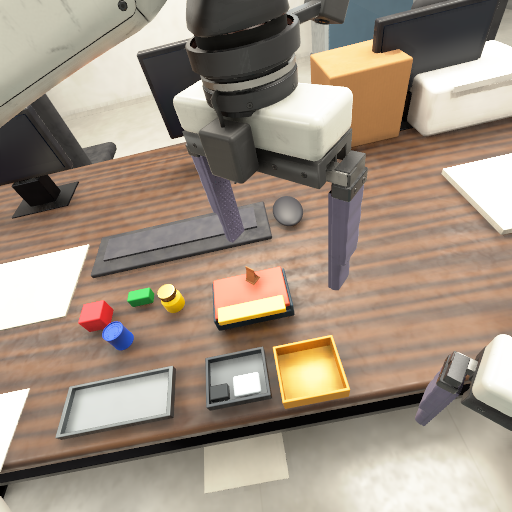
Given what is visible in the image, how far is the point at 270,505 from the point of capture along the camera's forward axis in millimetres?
1122

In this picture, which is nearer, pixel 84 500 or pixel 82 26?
pixel 82 26

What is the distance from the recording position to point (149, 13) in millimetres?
148

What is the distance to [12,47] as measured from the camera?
13.5 cm

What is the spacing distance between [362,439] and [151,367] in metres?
0.946

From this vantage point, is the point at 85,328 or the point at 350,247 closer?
the point at 350,247

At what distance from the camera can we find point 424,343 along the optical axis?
0.664 metres

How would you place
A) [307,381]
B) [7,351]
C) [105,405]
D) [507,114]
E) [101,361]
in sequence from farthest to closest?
[507,114] > [7,351] > [101,361] > [105,405] > [307,381]

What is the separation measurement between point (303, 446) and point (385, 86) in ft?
4.588

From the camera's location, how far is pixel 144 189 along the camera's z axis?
127.4cm

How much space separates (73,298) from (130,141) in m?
2.953

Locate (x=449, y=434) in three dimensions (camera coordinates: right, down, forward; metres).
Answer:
(0.751, 0.692, 1.165)

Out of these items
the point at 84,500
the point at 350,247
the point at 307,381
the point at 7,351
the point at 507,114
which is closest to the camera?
the point at 350,247

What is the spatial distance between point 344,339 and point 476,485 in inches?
35.83

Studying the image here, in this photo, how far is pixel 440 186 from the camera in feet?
3.191

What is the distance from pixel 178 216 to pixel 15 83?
0.986 metres

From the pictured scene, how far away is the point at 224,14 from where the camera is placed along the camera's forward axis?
150 millimetres

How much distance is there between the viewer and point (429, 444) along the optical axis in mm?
1156

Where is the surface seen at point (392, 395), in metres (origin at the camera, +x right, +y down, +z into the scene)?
(0.283, 0.289, 0.622)

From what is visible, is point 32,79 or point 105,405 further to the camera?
point 105,405

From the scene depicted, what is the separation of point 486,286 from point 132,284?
963 millimetres

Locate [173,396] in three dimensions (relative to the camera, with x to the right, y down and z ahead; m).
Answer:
(-0.186, 0.317, 0.677)

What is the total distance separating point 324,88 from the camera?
18.9cm
